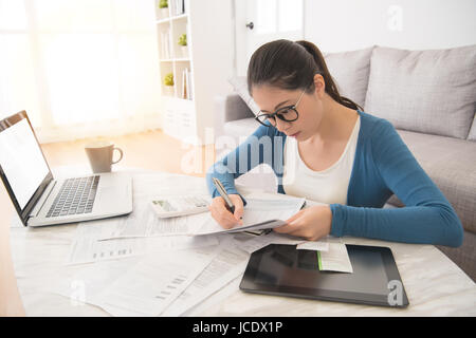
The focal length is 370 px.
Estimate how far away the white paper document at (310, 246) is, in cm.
69.6
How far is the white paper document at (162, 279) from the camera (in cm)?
60.3
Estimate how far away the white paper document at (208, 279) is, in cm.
61.8
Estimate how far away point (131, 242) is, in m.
0.738
